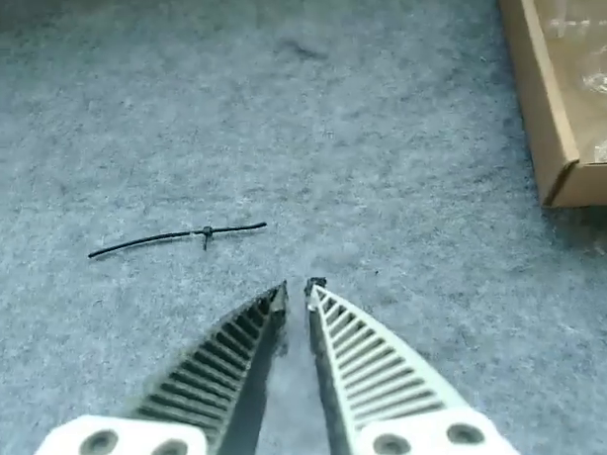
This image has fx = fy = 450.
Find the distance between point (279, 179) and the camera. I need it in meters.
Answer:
0.258
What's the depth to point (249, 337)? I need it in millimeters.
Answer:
109
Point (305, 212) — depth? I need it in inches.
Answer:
9.7
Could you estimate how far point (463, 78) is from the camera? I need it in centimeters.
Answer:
25.8
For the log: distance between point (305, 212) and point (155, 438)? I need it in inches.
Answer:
7.1
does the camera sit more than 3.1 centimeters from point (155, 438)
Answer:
yep
